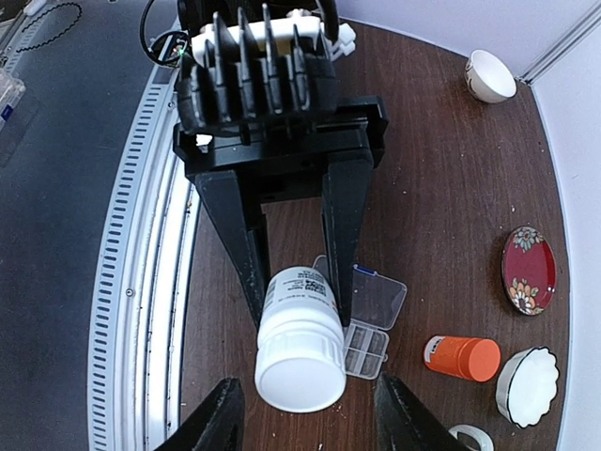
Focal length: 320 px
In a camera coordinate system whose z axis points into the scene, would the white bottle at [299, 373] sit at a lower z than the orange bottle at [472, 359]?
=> Yes
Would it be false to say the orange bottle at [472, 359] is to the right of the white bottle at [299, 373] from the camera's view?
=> No
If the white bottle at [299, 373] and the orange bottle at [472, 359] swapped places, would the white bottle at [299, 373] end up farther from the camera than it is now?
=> Yes
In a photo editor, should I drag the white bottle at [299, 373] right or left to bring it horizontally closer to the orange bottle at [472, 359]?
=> Right
